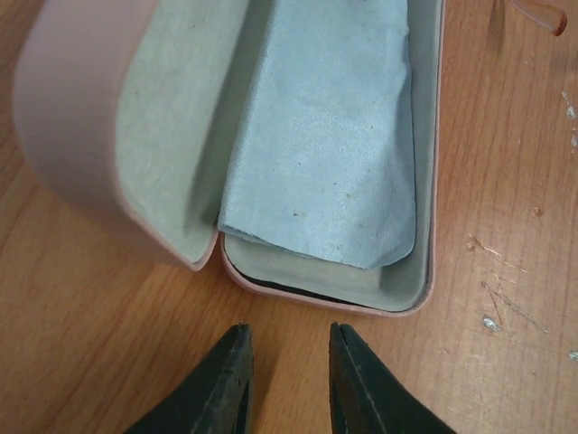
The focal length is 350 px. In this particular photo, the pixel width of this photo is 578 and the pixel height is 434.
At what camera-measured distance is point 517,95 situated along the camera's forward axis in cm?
16.5

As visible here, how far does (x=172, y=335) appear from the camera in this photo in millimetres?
109

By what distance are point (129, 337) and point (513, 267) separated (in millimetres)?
141

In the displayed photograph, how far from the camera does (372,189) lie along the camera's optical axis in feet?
0.425

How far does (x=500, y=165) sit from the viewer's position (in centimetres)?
15.1

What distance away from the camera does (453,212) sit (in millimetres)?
140

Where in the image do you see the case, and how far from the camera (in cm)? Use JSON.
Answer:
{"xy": [398, 282], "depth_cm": 11.7}

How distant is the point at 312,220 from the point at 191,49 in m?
0.063

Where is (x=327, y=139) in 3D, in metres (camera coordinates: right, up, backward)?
(0.015, 0.028, -0.126)

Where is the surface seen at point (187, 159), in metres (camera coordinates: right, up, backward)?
(-0.028, 0.017, -0.100)

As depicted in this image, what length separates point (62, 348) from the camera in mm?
103

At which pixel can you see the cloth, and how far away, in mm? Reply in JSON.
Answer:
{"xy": [334, 136], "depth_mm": 128}

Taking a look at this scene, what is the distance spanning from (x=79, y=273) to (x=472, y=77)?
0.596 feet

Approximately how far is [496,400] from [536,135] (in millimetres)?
116

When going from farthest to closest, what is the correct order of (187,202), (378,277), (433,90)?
(433,90) → (378,277) → (187,202)

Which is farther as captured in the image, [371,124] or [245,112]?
[371,124]

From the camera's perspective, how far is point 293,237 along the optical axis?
11.2 centimetres

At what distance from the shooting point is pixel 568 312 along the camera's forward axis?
13.5 centimetres

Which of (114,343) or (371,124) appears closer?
(114,343)
